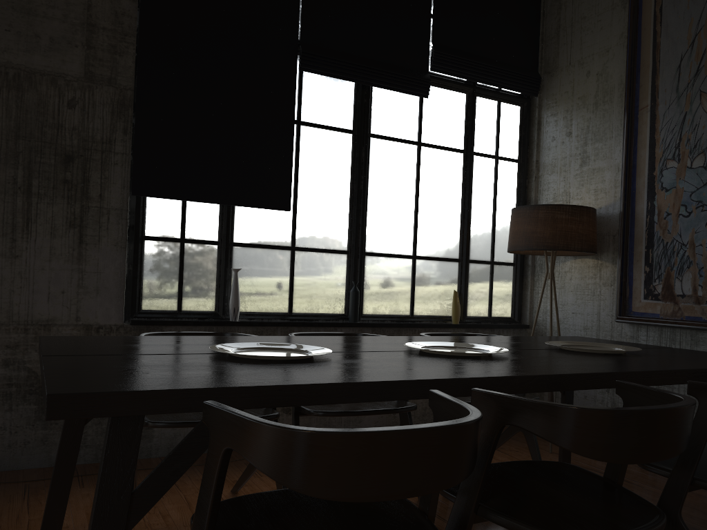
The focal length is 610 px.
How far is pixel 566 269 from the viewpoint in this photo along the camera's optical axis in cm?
575

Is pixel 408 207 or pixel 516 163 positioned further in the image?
pixel 516 163

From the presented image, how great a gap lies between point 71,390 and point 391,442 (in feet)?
2.89

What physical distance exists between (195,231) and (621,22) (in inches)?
159

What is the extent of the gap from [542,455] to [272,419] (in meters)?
2.68

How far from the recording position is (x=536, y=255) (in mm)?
6102

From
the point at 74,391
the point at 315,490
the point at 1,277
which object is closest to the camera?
the point at 315,490

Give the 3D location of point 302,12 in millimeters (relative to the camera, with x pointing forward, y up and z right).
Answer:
(4934, 2200, -409)

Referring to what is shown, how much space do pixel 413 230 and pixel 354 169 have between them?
0.80m

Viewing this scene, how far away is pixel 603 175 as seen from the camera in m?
5.42

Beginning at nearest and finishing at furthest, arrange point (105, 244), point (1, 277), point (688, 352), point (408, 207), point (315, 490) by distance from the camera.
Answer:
1. point (315, 490)
2. point (688, 352)
3. point (1, 277)
4. point (105, 244)
5. point (408, 207)

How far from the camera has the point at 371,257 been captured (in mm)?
5371

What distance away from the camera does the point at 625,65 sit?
526cm

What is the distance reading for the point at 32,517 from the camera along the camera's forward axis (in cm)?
327

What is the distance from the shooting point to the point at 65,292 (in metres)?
4.15

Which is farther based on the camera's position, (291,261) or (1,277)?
(291,261)

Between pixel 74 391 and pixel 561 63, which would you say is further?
pixel 561 63

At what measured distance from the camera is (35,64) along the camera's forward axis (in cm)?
404

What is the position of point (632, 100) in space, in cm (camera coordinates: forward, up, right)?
(508, 153, 232)

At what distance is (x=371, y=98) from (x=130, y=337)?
10.4ft

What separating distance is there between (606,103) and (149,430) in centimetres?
468

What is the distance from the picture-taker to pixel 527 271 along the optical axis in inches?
242

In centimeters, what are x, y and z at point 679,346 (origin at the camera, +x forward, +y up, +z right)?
(472, -48, 251)
